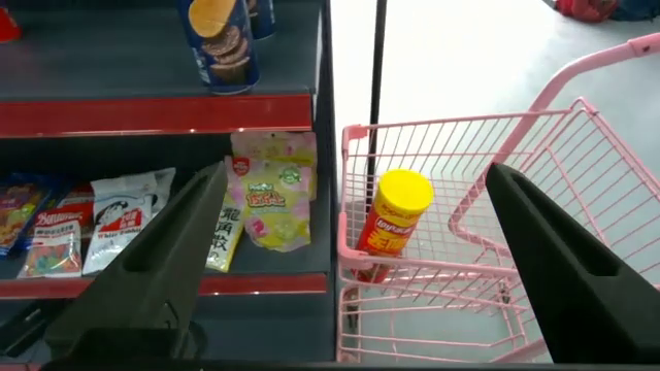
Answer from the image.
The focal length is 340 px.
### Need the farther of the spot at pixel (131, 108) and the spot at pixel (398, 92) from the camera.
the spot at pixel (398, 92)

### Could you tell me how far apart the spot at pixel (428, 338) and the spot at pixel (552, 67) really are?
approximately 214.4 centimetres

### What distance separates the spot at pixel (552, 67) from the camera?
approximately 229.2 centimetres

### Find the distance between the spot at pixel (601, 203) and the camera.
approximately 145.7 centimetres

